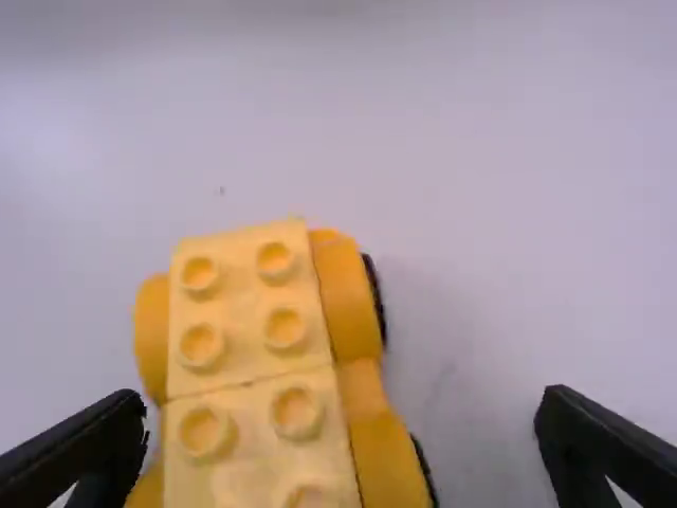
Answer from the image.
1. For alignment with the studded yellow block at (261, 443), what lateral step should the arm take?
Just about 1.4 cm left.
